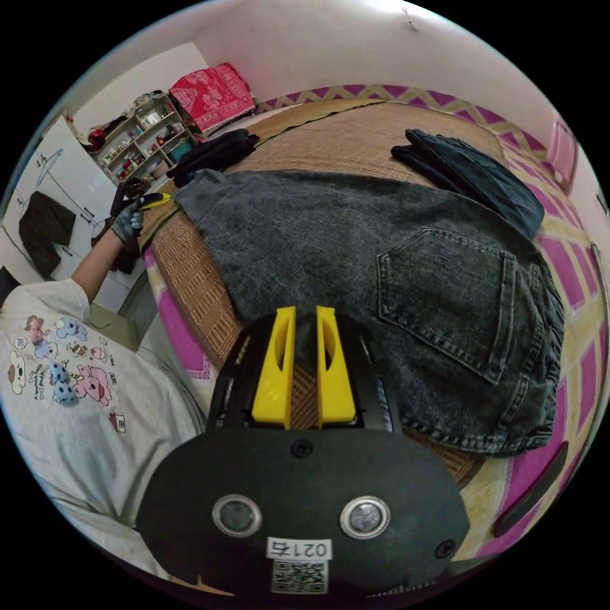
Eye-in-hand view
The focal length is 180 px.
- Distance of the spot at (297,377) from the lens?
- Approx. 16.4 cm
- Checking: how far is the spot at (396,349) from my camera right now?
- Approx. 13.7 cm
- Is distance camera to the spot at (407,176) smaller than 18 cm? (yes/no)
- No
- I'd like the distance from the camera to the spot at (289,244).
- Approx. 22.6 cm
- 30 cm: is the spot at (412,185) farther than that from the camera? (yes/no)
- No
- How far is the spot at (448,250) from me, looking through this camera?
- Approx. 14.7 cm
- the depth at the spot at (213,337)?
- Approx. 21.0 cm
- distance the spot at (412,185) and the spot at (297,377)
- Approx. 28.4 cm
